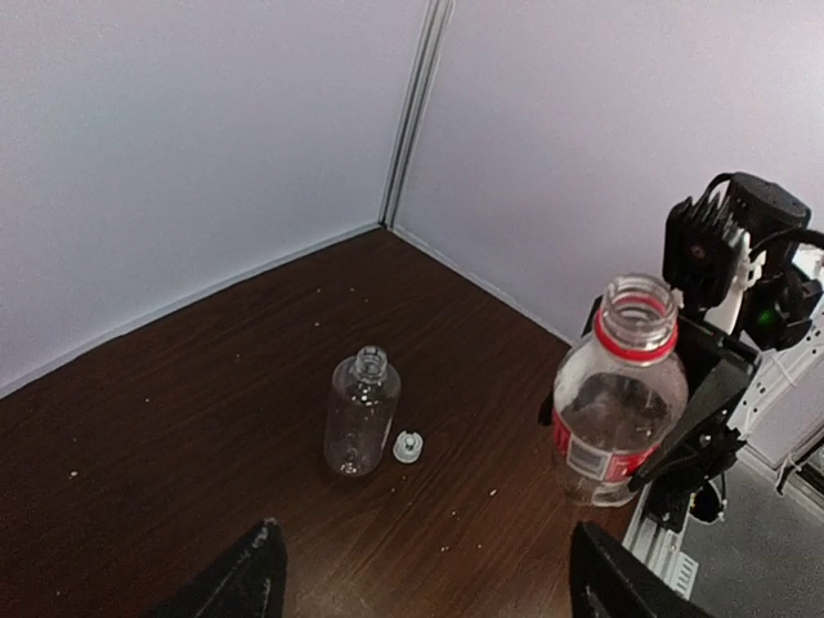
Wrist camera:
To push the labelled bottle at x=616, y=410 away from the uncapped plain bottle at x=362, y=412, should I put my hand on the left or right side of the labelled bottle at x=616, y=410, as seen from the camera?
Left
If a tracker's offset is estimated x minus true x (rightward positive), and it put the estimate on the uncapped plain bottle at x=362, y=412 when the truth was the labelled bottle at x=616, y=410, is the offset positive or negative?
Negative
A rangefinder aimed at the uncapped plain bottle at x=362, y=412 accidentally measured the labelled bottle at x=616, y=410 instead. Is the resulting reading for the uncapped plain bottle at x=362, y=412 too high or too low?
Too low
